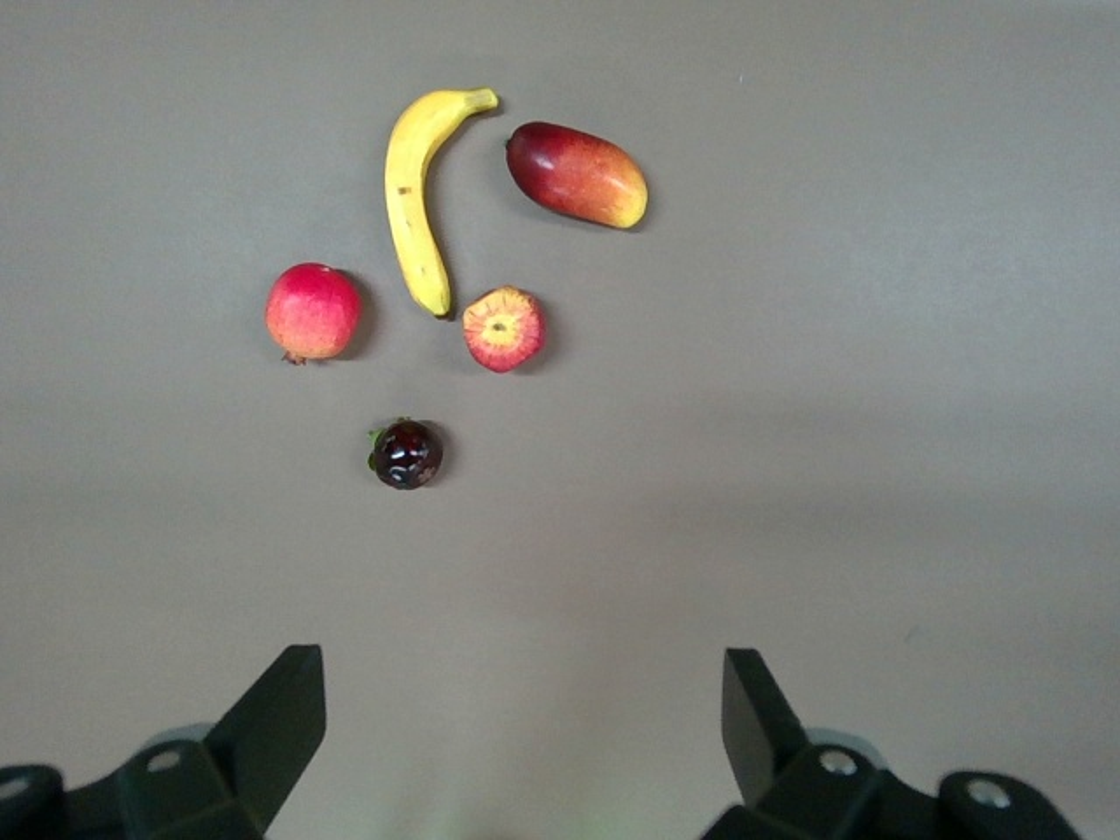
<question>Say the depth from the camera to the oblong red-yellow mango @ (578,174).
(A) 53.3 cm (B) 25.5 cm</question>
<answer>A</answer>
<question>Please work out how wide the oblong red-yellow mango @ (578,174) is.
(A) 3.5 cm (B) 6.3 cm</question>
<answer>B</answer>
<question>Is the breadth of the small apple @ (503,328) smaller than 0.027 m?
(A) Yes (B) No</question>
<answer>B</answer>
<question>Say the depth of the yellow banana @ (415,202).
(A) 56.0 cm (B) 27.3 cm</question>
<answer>A</answer>
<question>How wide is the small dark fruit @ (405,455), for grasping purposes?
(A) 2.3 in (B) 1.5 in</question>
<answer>A</answer>
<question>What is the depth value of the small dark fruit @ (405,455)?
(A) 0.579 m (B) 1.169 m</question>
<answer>A</answer>
